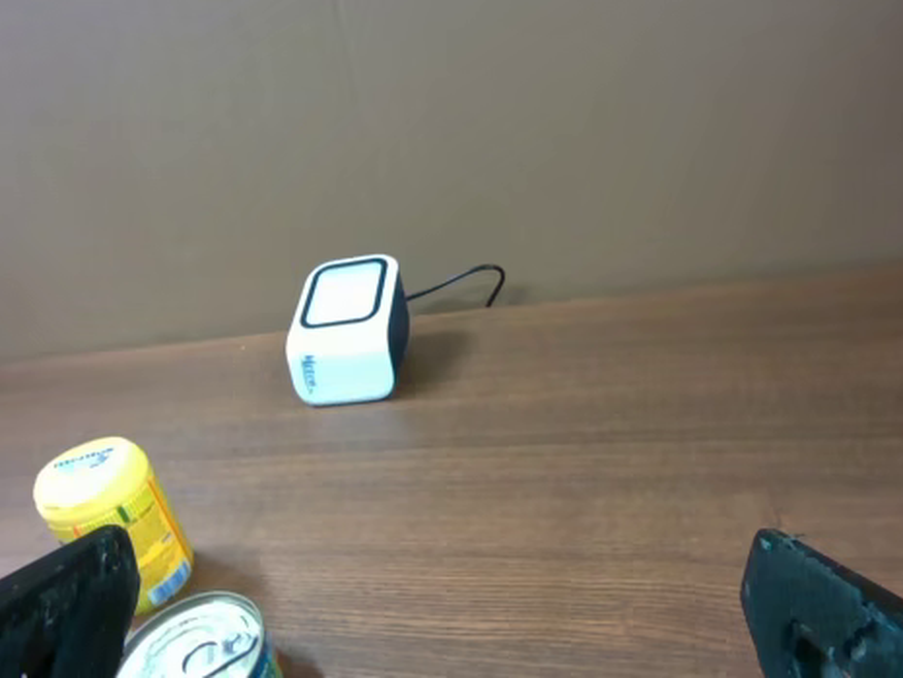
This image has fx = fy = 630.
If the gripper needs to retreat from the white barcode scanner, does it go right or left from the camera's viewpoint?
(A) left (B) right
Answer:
B
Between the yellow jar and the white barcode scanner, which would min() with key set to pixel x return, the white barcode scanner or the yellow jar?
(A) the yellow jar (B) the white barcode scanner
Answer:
A
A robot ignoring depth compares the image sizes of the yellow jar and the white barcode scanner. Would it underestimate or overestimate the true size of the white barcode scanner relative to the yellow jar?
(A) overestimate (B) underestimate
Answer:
B
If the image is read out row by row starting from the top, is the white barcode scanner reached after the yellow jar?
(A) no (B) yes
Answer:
A
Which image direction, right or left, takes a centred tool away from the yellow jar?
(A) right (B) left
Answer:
A
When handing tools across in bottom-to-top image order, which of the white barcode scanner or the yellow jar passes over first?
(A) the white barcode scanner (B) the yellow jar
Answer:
B
